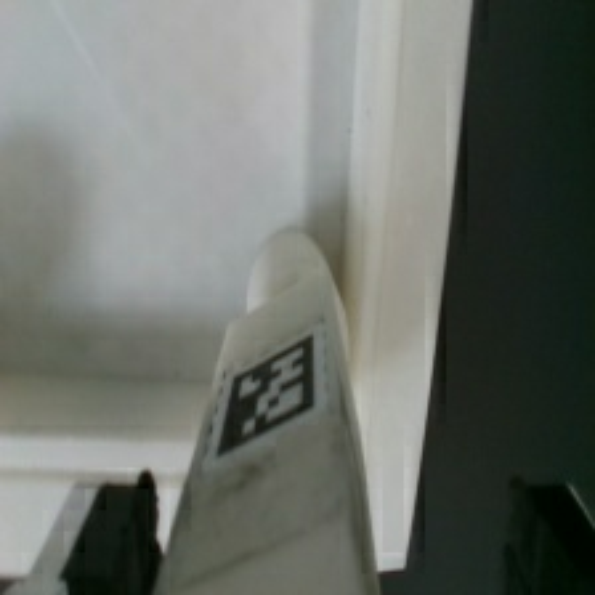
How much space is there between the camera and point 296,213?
15.2 centimetres

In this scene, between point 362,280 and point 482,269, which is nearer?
point 362,280

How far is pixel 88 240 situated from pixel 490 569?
7.46 inches

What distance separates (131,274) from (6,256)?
4.0 cm

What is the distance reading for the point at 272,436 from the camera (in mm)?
80

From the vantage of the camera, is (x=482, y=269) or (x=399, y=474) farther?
(x=482, y=269)

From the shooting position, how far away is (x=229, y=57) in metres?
0.139

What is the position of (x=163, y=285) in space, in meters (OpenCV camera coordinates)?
(-0.049, -0.001, 0.149)

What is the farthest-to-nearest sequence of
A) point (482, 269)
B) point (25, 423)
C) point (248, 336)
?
point (482, 269), point (25, 423), point (248, 336)

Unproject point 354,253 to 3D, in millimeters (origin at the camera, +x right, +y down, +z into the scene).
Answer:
(18, -7, 141)

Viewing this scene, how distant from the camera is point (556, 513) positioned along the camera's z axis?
0.075 metres

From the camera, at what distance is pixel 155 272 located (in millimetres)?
148

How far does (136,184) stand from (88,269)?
0.024 metres

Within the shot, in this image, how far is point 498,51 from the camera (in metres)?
0.155

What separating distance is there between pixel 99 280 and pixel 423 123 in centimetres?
11.1

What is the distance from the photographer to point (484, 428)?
183mm

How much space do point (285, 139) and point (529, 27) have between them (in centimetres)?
9.3

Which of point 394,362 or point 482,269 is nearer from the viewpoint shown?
point 394,362

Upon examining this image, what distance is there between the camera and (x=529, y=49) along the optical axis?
15.6 centimetres

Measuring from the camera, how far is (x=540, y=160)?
16.5cm

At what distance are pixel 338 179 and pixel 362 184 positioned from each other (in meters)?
0.019

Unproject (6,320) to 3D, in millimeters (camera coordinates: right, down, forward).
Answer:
(-101, 5, 143)

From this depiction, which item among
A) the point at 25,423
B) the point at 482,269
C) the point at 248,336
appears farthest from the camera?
the point at 482,269
